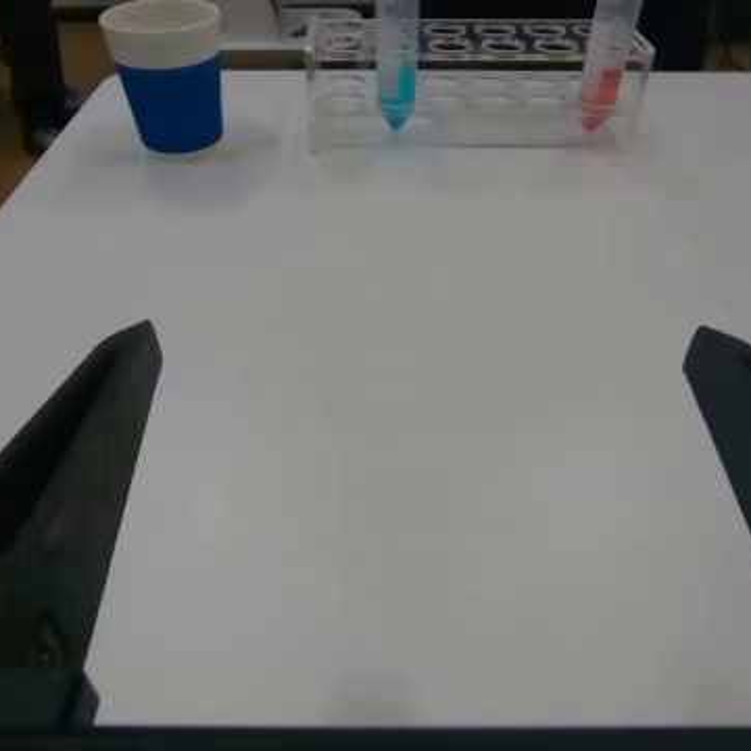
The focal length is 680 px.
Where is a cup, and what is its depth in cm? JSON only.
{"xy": [161, 32], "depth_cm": 41.2}
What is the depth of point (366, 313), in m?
0.353
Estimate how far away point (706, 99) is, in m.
0.570
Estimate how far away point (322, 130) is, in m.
0.493
